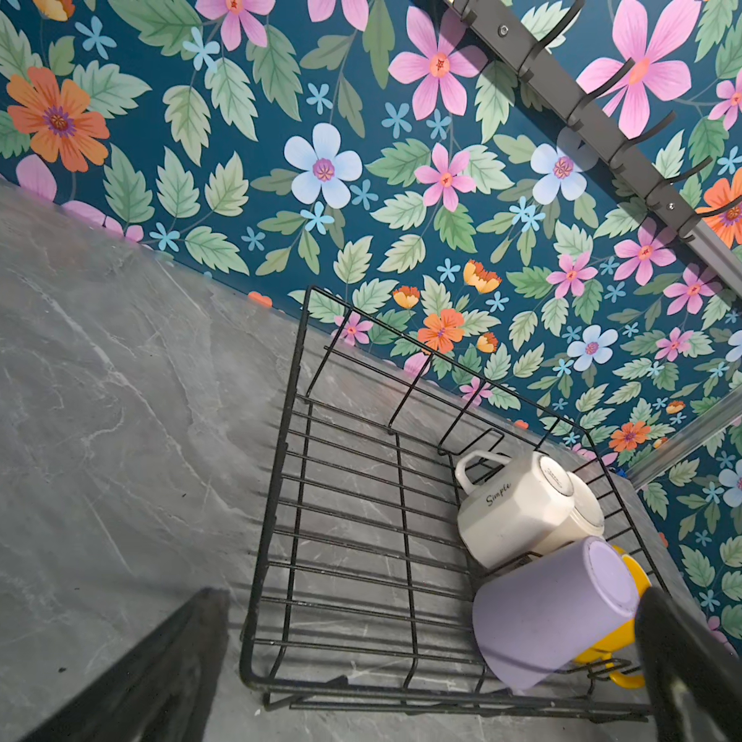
How far is the lilac tumbler from me, looking through this camera? [inches] Number only.
Answer: 12.8
Estimate the physical length of the lilac tumbler from the picture. [inches] Number only.
Answer: 5.6
